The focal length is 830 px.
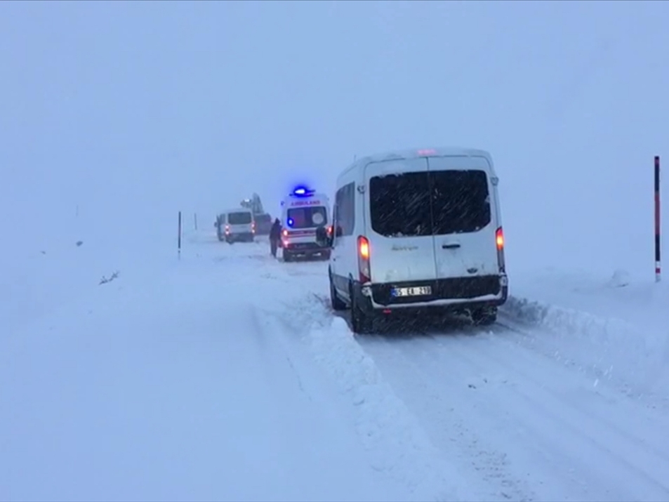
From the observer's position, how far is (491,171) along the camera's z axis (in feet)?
39.0

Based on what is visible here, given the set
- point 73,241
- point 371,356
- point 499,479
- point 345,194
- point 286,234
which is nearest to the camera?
point 499,479

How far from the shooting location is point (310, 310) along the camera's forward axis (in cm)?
1499

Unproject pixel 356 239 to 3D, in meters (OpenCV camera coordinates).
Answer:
(0.33, -0.17, 12.04)

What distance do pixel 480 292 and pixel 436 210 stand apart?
4.34ft

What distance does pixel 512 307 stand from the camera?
45.3 feet

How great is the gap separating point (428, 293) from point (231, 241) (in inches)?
1632

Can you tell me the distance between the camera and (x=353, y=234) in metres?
12.4

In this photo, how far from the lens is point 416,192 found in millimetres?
11771

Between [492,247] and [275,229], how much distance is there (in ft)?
74.8

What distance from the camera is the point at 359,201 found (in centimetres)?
1200

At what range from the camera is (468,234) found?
1170 centimetres

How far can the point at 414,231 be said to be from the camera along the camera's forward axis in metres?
11.7

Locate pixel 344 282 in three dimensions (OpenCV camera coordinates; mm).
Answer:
(161, 518, 13523)

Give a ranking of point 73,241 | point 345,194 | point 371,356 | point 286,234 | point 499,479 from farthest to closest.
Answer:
point 73,241
point 286,234
point 345,194
point 371,356
point 499,479

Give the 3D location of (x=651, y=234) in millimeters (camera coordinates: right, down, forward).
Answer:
(10109, -537, 26133)

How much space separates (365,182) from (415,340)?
2366 mm

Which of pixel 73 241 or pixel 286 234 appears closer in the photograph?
pixel 286 234

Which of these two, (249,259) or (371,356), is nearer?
(371,356)

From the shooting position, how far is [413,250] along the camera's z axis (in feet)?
38.3

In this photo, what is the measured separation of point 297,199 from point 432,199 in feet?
66.7

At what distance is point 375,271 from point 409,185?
1332 millimetres

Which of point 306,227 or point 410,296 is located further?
point 306,227
